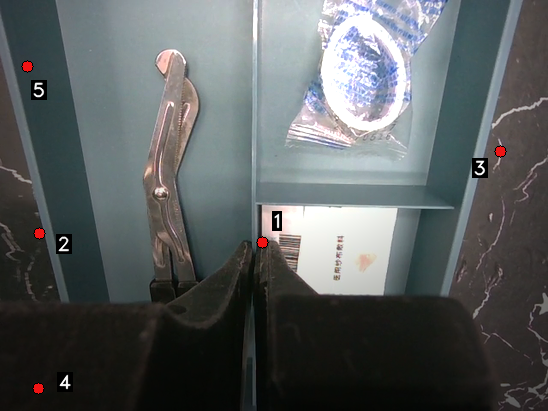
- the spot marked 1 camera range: 14.2 centimetres.
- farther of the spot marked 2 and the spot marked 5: The spot marked 2.
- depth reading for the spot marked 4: 2.9 centimetres.
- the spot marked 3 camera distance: 17.2 centimetres.
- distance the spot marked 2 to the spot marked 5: 10.5 centimetres.
